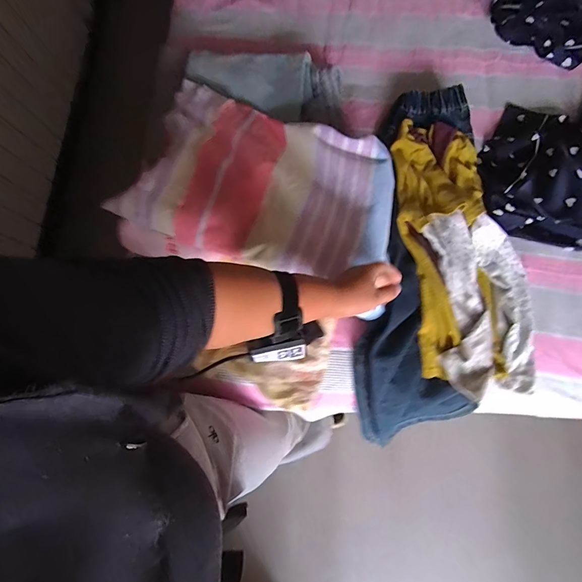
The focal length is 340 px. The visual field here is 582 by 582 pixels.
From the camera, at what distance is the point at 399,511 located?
1.09 metres

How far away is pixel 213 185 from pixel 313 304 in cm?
27.8

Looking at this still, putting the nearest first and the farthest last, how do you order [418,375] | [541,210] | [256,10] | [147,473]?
[147,473], [418,375], [541,210], [256,10]

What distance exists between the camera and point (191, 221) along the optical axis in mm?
535

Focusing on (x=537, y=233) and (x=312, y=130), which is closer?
(x=312, y=130)

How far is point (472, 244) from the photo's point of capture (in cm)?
59.3

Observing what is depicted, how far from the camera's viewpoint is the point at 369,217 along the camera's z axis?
1.729 ft

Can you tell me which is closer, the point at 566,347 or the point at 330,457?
the point at 566,347

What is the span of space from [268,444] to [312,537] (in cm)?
65.3

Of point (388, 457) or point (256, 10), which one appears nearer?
point (256, 10)

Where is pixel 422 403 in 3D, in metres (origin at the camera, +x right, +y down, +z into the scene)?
(0.224, 0.191, 0.575)

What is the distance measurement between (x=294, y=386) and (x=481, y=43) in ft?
2.80

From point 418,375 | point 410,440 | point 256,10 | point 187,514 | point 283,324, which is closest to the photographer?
point 187,514

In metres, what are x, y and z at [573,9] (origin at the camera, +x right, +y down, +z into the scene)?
(0.598, -0.597, 0.715)

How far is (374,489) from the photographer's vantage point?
112.2 cm

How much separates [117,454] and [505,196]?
71.3cm

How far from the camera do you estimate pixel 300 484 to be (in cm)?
111.9

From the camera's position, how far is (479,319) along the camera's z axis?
56.5cm

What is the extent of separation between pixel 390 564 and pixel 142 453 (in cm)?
117.9

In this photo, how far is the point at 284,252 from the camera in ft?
1.64

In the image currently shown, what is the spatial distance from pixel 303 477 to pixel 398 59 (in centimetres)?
121.4

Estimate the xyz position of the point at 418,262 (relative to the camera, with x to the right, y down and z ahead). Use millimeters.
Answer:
(219, -50, 580)

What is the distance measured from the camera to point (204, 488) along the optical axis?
0.27 meters
